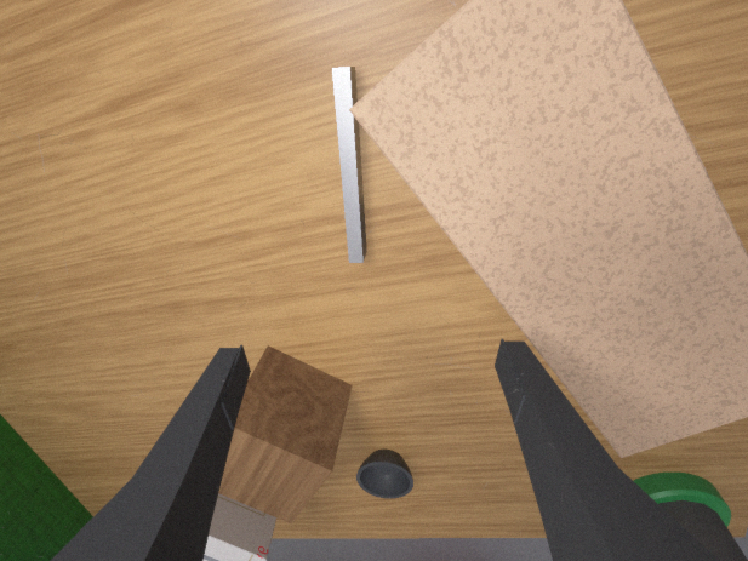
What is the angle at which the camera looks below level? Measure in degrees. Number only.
59
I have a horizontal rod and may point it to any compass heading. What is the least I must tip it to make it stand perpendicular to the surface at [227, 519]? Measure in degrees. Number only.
21
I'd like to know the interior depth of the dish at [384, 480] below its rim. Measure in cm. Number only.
2
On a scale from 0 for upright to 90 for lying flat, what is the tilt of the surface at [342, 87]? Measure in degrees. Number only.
90
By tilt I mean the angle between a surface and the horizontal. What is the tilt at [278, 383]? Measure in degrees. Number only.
90
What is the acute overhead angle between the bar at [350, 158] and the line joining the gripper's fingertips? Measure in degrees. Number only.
88
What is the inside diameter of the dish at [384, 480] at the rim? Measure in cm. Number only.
5
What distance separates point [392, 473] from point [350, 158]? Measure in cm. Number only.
33
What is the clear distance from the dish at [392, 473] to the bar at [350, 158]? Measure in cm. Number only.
21
